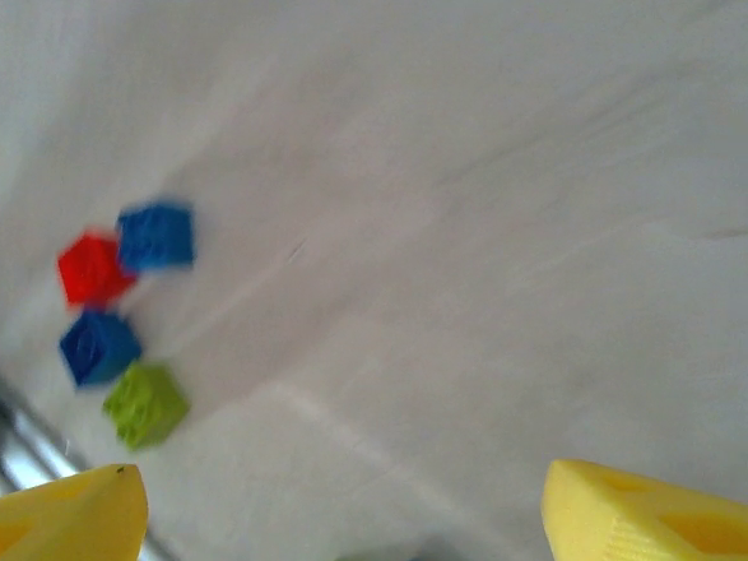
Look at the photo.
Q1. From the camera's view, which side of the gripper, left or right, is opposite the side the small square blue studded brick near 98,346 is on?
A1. right

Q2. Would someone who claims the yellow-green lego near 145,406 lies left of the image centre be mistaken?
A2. no

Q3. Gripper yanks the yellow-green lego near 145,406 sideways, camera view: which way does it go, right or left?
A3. right

